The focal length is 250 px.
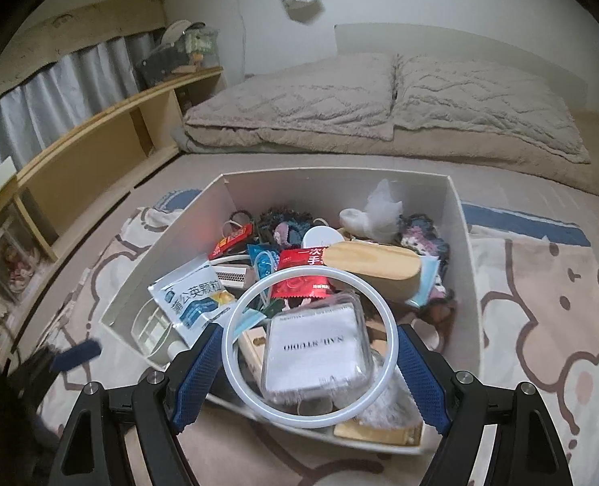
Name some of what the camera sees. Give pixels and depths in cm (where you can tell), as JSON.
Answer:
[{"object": "cluttered white box", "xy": [465, 265], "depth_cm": 15.4}, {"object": "clear plastic case", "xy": [314, 352]}]

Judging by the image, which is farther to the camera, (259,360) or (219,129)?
(219,129)

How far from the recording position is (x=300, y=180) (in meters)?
0.309

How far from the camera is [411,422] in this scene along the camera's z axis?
0.359 feet

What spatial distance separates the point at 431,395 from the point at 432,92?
0.714 m

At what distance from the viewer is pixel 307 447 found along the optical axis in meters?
0.162

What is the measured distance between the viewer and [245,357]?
0.550ft

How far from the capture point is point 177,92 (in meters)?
0.858

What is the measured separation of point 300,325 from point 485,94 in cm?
76.4

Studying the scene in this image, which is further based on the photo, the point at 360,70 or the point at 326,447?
the point at 360,70

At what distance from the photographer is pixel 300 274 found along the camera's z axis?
0.138 meters

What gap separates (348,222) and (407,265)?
4.84 inches

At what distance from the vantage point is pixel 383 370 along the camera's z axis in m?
0.093

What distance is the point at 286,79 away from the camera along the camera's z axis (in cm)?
71.5

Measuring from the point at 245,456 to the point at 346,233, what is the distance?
268mm

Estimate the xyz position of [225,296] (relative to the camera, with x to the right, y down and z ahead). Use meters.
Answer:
(-0.069, 0.048, 0.219)

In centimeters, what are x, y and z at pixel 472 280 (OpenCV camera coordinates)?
(11.5, 2.3, 13.6)

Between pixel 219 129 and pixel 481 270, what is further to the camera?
pixel 219 129
